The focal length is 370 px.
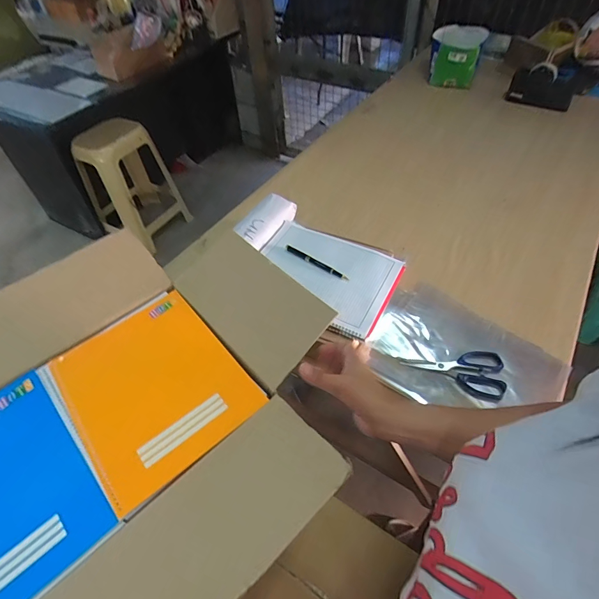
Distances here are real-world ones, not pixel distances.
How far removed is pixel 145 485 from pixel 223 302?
0.27 m

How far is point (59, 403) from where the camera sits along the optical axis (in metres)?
0.50

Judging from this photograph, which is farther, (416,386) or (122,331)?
(416,386)

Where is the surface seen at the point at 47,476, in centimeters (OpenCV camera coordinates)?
(-30.4, 21.3, 45.1)

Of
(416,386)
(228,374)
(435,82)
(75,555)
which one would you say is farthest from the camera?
(435,82)

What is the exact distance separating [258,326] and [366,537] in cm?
42.4

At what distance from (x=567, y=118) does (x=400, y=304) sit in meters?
1.67

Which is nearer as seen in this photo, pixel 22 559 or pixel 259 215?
pixel 22 559

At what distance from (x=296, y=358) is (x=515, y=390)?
0.45 meters

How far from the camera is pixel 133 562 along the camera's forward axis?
0.40 m

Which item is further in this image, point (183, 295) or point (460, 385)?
point (460, 385)

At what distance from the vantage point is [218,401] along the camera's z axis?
49.2 centimetres

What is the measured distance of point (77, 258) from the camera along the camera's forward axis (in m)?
0.58

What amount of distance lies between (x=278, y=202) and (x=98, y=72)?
2199mm

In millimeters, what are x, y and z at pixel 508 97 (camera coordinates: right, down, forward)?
(903, -876, 1619)

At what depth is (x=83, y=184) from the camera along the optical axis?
234.6 cm

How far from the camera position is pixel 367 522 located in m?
0.67

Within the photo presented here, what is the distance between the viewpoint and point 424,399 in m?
0.68

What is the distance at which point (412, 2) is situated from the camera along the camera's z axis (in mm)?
1611

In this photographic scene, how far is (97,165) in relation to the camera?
6.950ft

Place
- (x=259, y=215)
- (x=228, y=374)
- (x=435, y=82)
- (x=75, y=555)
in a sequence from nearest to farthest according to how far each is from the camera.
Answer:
(x=75, y=555) → (x=228, y=374) → (x=259, y=215) → (x=435, y=82)

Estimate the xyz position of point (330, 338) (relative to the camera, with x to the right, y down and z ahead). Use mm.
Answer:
(57, 71, 683)

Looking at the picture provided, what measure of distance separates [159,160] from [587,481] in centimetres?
270.1
